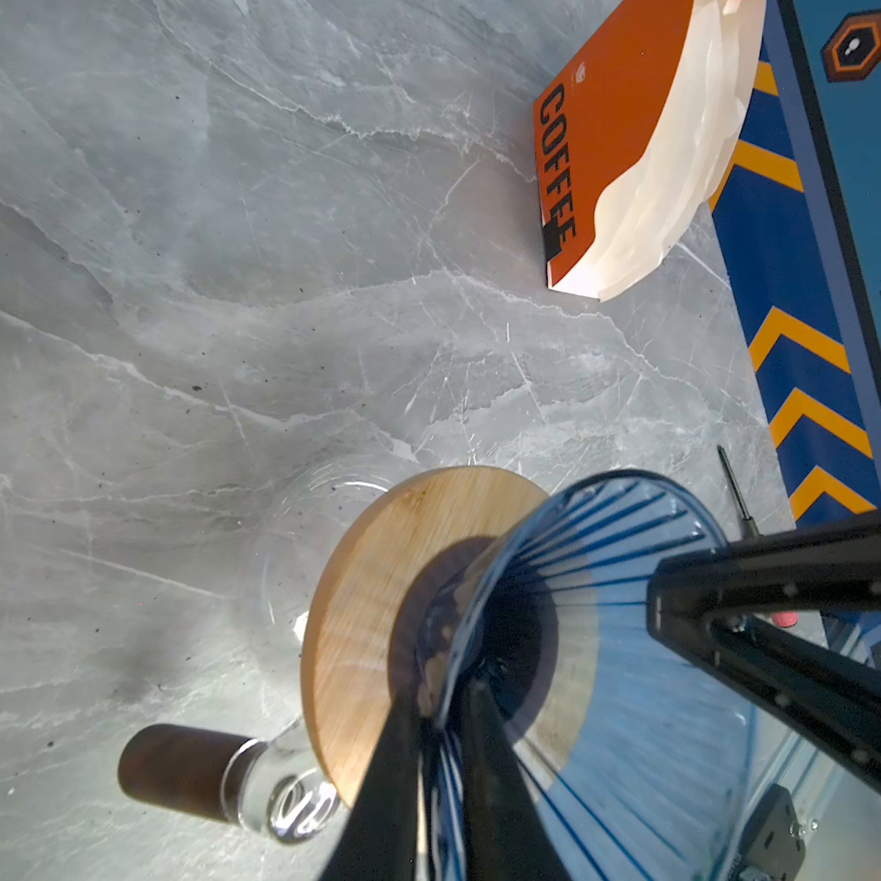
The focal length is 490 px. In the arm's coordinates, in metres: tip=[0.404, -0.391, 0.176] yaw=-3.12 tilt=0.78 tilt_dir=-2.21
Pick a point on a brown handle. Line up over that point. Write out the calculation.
Brown handle: at (184, 769)
Going straight down, the gripper lands at: (361, 661)
Gap right in the picture ≈ -0.034 m
Gap up in the picture ≈ -0.037 m
Picture right, in the arm's axes = (cos(yaw), sin(yaw)) = (cos(-3.12), sin(-3.12)) = (-1.000, -0.022)
Picture up, in the arm's axes = (-sin(yaw), cos(yaw)) = (0.022, -1.000)
Move = gap right × picture right + gap up × picture up = -0.034 × (-1.000, -0.022) + (-0.037) × (0.022, -1.000) = (0.033, 0.038) m
Goal = tip + move = (0.404, -0.391) + (0.033, 0.038) = (0.437, -0.353) m
Length of the move = √(0.033² + 0.038²) = 0.050 m
Lined up to begin with (within 0.02 m)? 0.050 ≥ 0.02, so no
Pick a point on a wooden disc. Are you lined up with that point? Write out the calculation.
Wooden disc: at (454, 506)
Going straight down, the gripper lands at: (361, 661)
Gap right in the picture ≈ 0.028 m
Gap up in the picture ≈ 0.036 m
Picture right, in the arm's axes = (cos(yaw), sin(yaw)) = (cos(-3.12), sin(-3.12)) = (-1.000, -0.022)
Picture up, in the arm's axes = (-sin(yaw), cos(yaw)) = (0.022, -1.000)
Move = gap right × picture right + gap up × picture up = 0.028 × (-1.000, -0.022) + 0.036 × (0.022, -1.000) = (-0.027, -0.037) m
Goal = tip + move = (0.404, -0.391) + (-0.027, -0.037) = (0.377, -0.428) m
Length of the move = √((-0.027)² + (-0.037)²) = 0.046 m
Lined up (within 0.02 m)? 0.046 ≥ 0.02, so no
